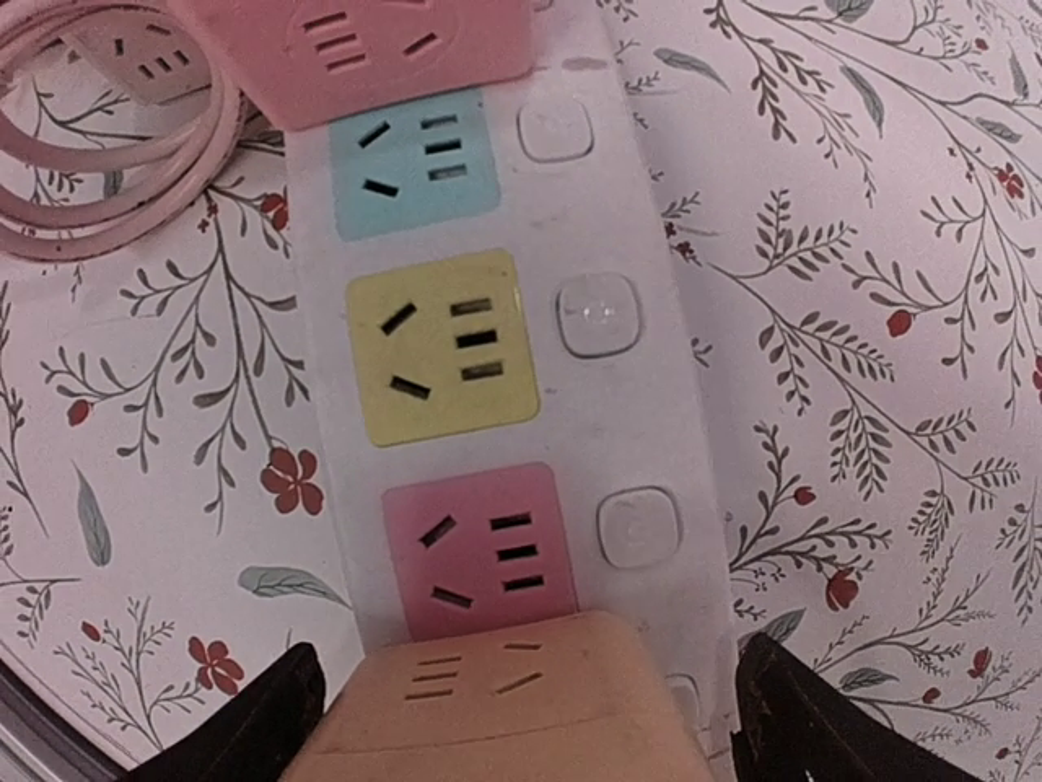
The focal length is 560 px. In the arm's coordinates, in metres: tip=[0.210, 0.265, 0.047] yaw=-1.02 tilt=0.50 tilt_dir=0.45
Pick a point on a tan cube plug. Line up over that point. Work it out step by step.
Tan cube plug: pixel (559, 699)
Going straight down, the gripper lands at: (521, 609)
Error right in the image ≈ 0.002 m
Error up in the image ≈ 0.009 m (as if seen from straight overhead; perspective puts the point's pixel below the landing spot)
Image right, in the arm's axes = (cos(yaw), sin(yaw)) = (cos(-1.02), sin(-1.02)) = (0.523, -0.852)
Image up, in the arm's axes = (-sin(yaw), cos(yaw)) = (0.852, 0.523)
Move = error right · image right + error up · image up = 0.002 · (0.523, -0.852) + 0.009 · (0.852, 0.523) = (0.009, 0.003) m
Goal = tip + move = (0.210, 0.265) + (0.009, 0.003) = (0.219, 0.268) m
Distance to move = √(0.009² + 0.003²) = 0.009 m
Lined up before moving (within 0.02 m)? 0.009 < 0.02, so yes
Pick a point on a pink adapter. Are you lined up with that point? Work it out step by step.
Pink adapter: pixel (316, 61)
Going straight down, the gripper lands at: (521, 609)
Error right in the image ≈ -0.036 m
Error up in the image ≈ 0.113 m
Image right, in the arm's axes = (cos(yaw), sin(yaw)) = (cos(-1.02), sin(-1.02)) = (0.523, -0.852)
Image up, in the arm's axes = (-sin(yaw), cos(yaw)) = (0.852, 0.523)
Move = error right · image right + error up · image up = -0.036 · (0.523, -0.852) + 0.113 · (0.852, 0.523) = (0.077, 0.090) m
Goal = tip + move = (0.210, 0.265) + (0.077, 0.090) = (0.287, 0.355) m
Distance to move = √(0.077² + 0.090²) = 0.118 m
Lined up (within 0.02 m)? 0.118 ≥ 0.02, so no
